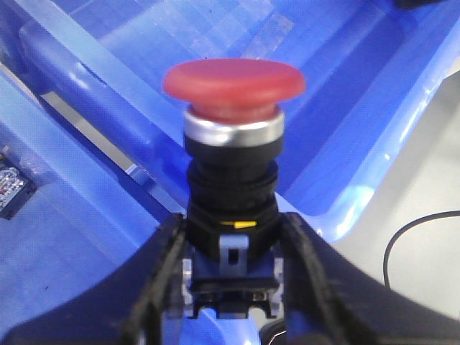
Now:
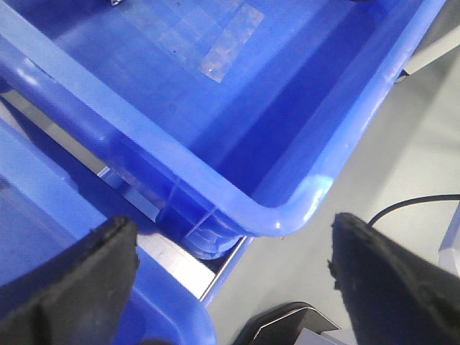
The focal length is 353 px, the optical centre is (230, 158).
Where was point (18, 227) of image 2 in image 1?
[54, 224]
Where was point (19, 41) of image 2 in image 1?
[73, 46]
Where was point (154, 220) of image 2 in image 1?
hidden
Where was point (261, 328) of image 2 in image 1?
[274, 336]
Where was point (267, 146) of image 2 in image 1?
[295, 154]
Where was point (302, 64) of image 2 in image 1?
[330, 72]
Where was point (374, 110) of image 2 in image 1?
[414, 122]
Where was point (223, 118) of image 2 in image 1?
hidden
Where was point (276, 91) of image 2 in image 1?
[304, 99]
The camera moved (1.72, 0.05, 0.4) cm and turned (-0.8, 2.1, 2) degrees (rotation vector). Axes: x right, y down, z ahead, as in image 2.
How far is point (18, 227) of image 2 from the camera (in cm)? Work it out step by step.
Match in image 1: (54, 224)
Lens distortion: small
Corrected for the turn = (54, 224) rotated by (0.8, -2.1, -2) degrees = (40, 227)
Shift in x = 40 − 18 = 22 px
Pixels from centre = 40 − 230 = -190 px
Depth = (focal length × move right − pixels from centre × move ahead) ÷ shift = (353 × 1.72 − (-190) × 0.4) ÷ 22 = (607.16 − (-76)) ÷ 22 = 683.16 ÷ 22 = 31.1 cm
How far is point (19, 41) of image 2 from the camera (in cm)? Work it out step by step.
Match in image 1: (73, 46)
Lens distortion: small
Corrected for the turn = (73, 46) rotated by (0.8, -2.1, -2) degrees = (52, 44)
Shift in x = 52 − 19 = 33 px
Pixels from centre = 52 − 230 = -178 px
Depth = (focal length × move right − pixels from centre × move ahead) ÷ shift = (353 × 1.72 − (-178) × 0.4) ÷ 33 = (607.16 − (-71.2)) ÷ 33 = 678.36 ÷ 33 = 20.6 cm
